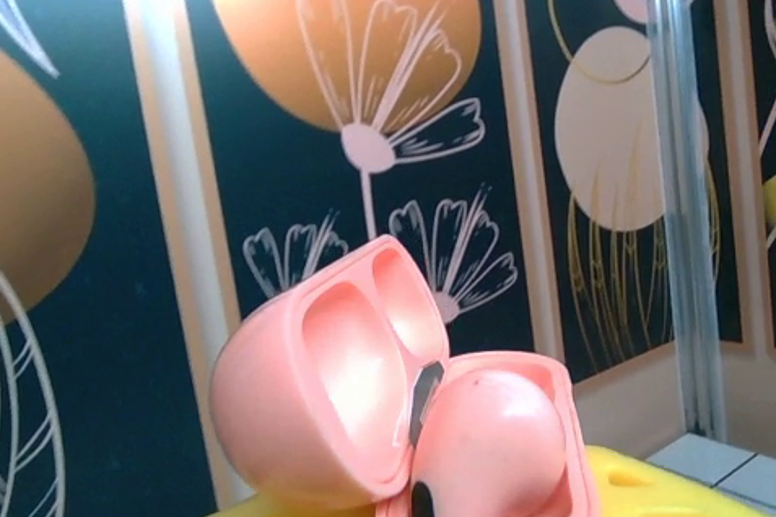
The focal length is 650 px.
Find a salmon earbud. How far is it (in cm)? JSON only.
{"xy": [490, 459], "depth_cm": 6.3}
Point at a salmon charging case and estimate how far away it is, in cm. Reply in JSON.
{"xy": [363, 374], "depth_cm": 7.4}
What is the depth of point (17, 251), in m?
0.424
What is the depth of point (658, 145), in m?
0.843
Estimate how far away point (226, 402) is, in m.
0.060
